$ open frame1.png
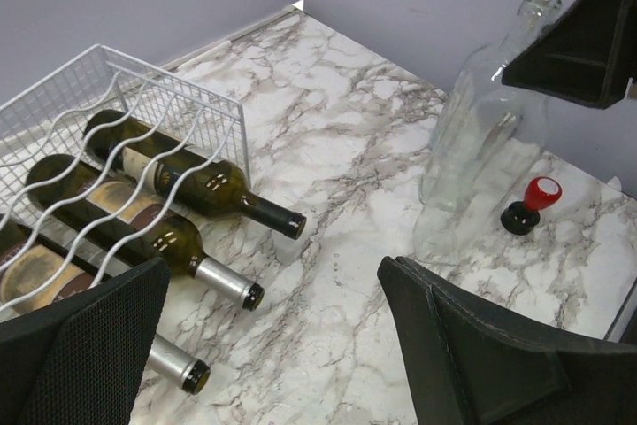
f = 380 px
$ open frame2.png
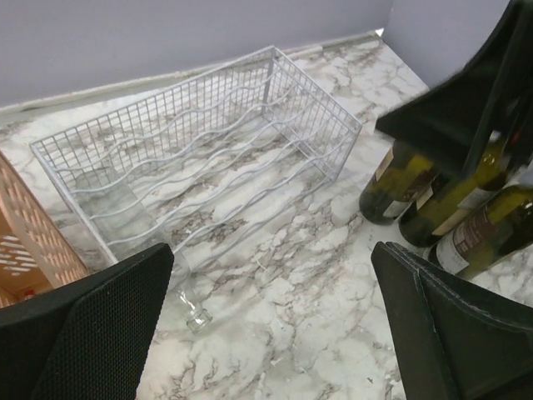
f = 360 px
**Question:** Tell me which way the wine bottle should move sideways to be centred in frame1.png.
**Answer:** Right.

